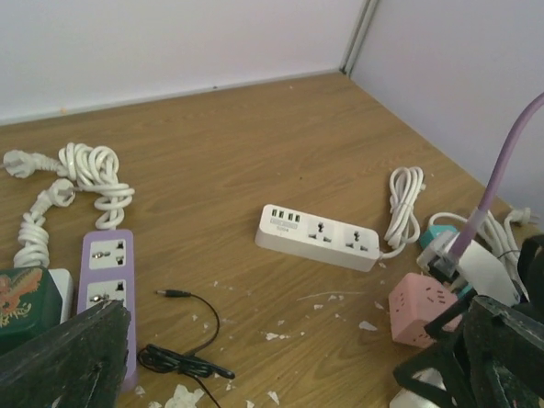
Prompt: From the camera's view, to which side is the pink cube socket displaced from the gripper, right or left?
Response: right

Prompt: Which of the two gets the smaller horizontal pixel coordinate, the white power strip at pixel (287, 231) or the pink cube socket?
Response: the white power strip

Prompt: Which thirds line could the dark green adapter reach without crossing the centre of the frame: left or right?
Response: left

Prompt: If the camera's near clipping plane were pushed steadily outward, which of the pink cube socket or the dark green adapter would get clipped first?
Response: the dark green adapter

Prompt: A gripper starting at the camera moves straight at a fixed speed. Which of the dark green adapter or the white power strip takes less time to reach?
Response: the dark green adapter

Prompt: Which way should I push the dark green adapter to get it closer to the white power strip: left or right, from the camera's view?
Response: right

